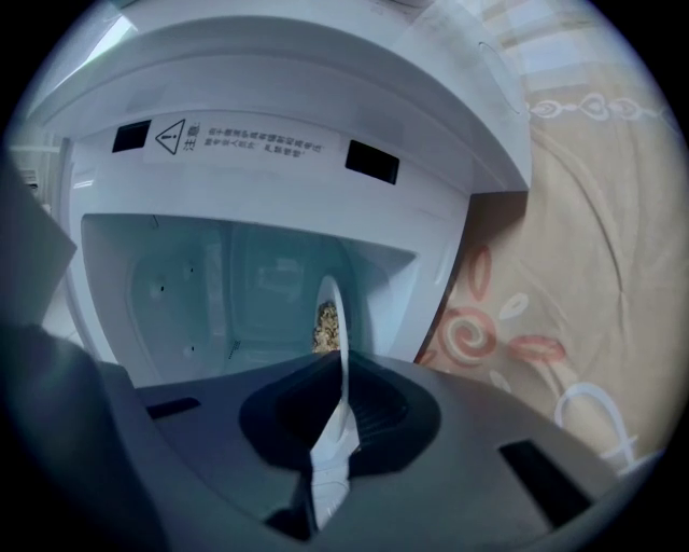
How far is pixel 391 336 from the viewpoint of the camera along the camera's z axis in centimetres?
9.5

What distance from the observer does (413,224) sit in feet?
0.220

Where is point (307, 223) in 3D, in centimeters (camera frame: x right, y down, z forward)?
(-1.3, -1.8, 5.5)

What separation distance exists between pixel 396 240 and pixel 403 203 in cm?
1.6

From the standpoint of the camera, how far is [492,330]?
0.074m

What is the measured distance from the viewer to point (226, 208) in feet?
0.150

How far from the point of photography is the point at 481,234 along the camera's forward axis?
8.6 cm

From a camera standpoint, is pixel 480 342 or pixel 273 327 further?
pixel 273 327

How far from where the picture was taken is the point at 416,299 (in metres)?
0.085

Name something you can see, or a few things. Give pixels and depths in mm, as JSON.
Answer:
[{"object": "plate", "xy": [343, 350], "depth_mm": 101}]

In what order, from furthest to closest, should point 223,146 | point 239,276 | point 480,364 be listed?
1. point 239,276
2. point 480,364
3. point 223,146

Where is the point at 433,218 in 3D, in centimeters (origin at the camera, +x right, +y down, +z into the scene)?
(4.2, -2.6, 6.9)

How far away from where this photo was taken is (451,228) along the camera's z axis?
0.074 meters

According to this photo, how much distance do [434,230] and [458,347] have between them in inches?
3.31

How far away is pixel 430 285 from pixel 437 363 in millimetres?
72

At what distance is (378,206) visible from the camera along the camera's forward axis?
6.0 cm

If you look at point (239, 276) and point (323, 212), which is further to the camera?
point (239, 276)
